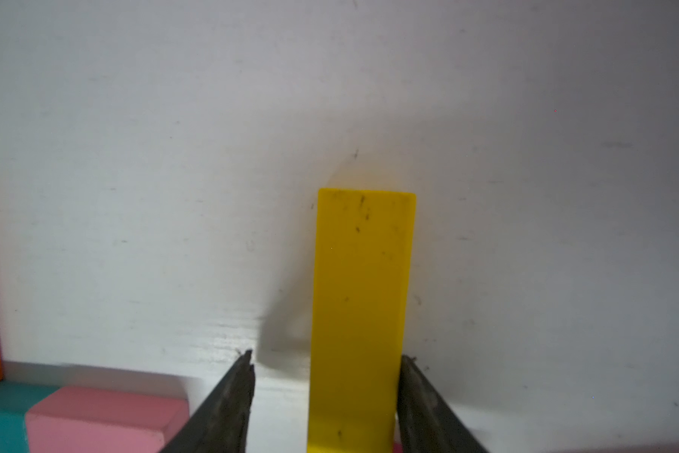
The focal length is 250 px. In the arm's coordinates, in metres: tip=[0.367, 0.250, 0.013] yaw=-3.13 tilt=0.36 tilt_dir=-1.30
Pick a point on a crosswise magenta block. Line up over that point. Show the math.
Crosswise magenta block: at (81, 420)
Spot straight below the gripper: (330, 372)
Gap right in the picture ≈ -0.096 m
Gap up in the picture ≈ -0.020 m
Picture right, in the arm's axes = (cos(yaw), sin(yaw)) = (cos(-3.13), sin(-3.13)) = (-1.000, -0.012)
Picture up, in the arm's axes = (-sin(yaw), cos(yaw)) = (0.012, -1.000)
Move = gap right * picture right + gap up * picture up = -0.096 * (-1.000, -0.012) + (-0.020) * (0.012, -1.000) = (0.096, 0.021) m
Target = tip + move = (0.367, 0.250) + (0.096, 0.021) = (0.463, 0.271) m
Length of the move = sqrt(0.096^2 + 0.021^2) = 0.098 m
Already lined up (within 0.02 m)? 0.098 >= 0.02, so no
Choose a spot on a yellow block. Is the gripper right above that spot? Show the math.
Yellow block: at (366, 221)
Spot straight below the gripper: (330, 372)
Gap right in the picture ≈ 0.011 m
Gap up in the picture ≈ 0.054 m
Picture right, in the arm's axes = (cos(yaw), sin(yaw)) = (cos(-3.13), sin(-3.13)) = (-1.000, -0.012)
Picture up, in the arm's axes = (-sin(yaw), cos(yaw)) = (0.012, -1.000)
Move = gap right * picture right + gap up * picture up = 0.011 * (-1.000, -0.012) + 0.054 * (0.012, -1.000) = (-0.010, -0.054) m
Target = tip + move = (0.367, 0.250) + (-0.010, -0.054) = (0.357, 0.196) m
Length of the move = sqrt((-0.010)^2 + (-0.054)^2) = 0.055 m
Lined up (within 0.02 m)? 0.055 >= 0.02, so no
